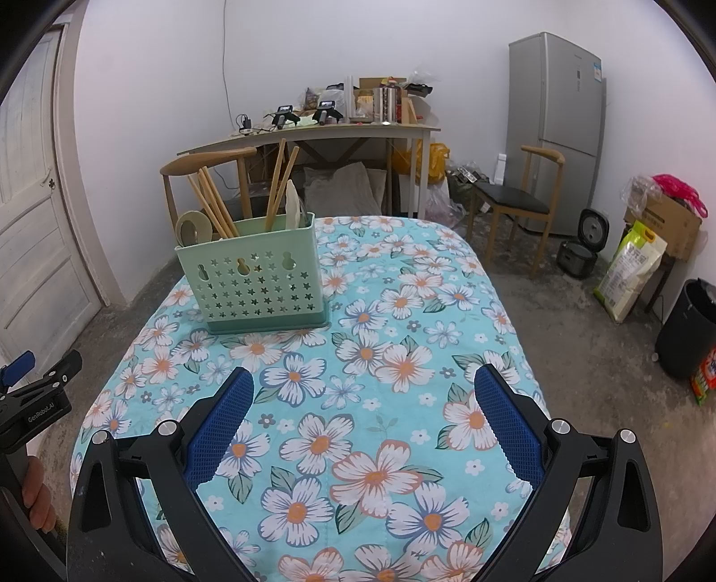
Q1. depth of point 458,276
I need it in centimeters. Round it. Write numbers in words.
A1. Forty-four centimetres

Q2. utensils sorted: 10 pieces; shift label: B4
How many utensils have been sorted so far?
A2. 10 pieces

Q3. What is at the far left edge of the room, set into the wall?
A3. It is a white door.

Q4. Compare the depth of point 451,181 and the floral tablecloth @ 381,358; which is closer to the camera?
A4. The floral tablecloth @ 381,358

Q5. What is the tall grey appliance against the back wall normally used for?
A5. Keeping food cold

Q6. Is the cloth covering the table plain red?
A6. No, the cloth is light blue with a flower pattern.

